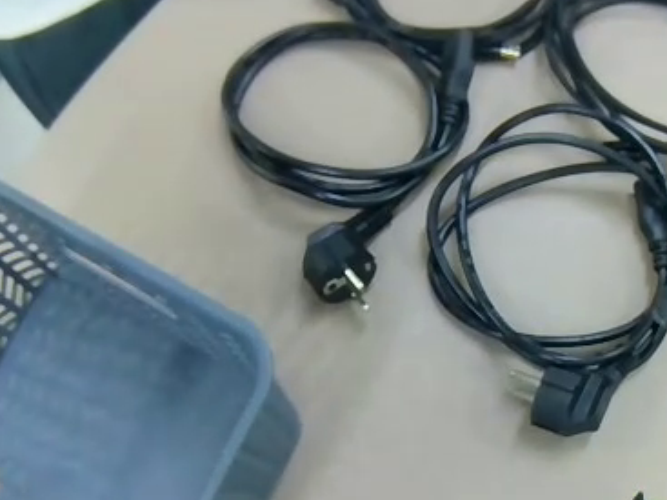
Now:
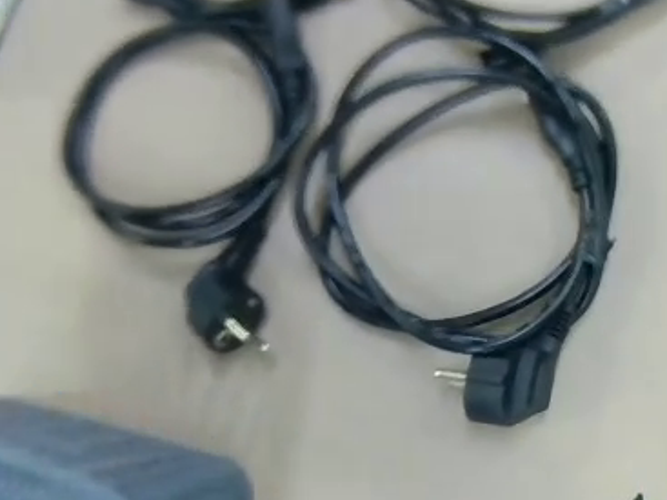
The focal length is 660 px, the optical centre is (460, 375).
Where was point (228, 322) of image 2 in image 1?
[346, 272]
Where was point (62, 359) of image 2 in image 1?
[148, 262]
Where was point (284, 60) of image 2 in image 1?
[455, 89]
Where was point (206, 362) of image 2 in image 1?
[299, 308]
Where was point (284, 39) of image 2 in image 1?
[462, 72]
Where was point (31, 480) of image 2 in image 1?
[66, 364]
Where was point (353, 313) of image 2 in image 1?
[447, 308]
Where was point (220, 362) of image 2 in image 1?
[313, 312]
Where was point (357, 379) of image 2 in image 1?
[433, 364]
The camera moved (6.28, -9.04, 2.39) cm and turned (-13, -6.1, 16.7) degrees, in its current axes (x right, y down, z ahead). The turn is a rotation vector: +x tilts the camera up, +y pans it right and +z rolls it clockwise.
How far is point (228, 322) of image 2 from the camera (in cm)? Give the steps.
Match in image 1: (346, 272)
Lens distortion: too large to triangulate
Depth by eye ~ 30.5 cm
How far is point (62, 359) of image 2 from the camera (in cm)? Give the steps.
Match in image 1: (148, 262)
Lens distortion: too large to triangulate
Depth by eye ~ 34.8 cm
